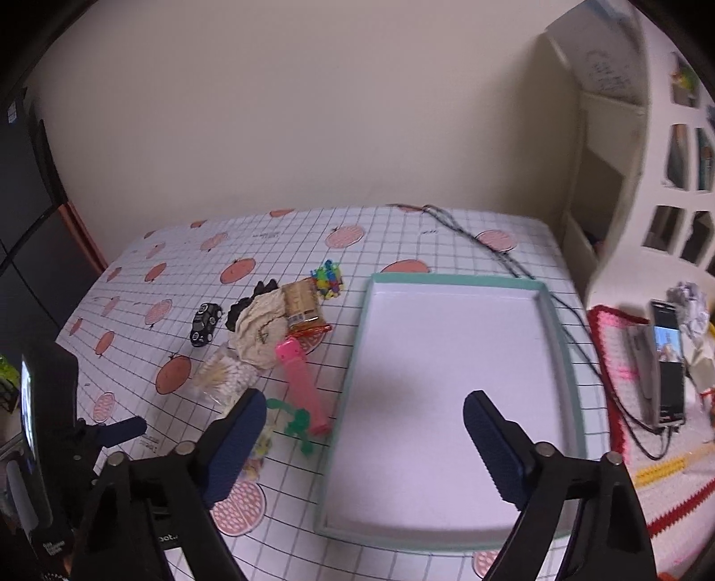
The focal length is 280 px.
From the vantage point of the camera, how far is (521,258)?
370 millimetres

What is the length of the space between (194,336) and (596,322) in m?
0.555

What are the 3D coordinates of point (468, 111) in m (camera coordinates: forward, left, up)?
(0.382, -0.199, 0.381)

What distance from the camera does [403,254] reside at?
0.405m

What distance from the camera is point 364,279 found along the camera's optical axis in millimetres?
381

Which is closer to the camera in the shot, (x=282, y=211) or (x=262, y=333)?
(x=262, y=333)

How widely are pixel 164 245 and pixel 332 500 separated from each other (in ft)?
2.502

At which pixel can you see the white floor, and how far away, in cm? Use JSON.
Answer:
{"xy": [452, 385], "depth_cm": 25.8}

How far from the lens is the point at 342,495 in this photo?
20.3cm

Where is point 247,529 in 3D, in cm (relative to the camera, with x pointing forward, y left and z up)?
(18.3, 10.8, -20.1)

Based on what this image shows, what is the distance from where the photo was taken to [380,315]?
33.0cm

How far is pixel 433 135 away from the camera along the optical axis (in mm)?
440

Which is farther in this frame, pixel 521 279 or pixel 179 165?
pixel 179 165

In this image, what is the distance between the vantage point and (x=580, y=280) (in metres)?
0.393

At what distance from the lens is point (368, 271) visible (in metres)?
0.391

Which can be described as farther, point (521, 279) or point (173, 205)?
point (173, 205)

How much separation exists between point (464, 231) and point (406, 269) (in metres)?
0.136

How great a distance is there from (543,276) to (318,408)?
350 mm
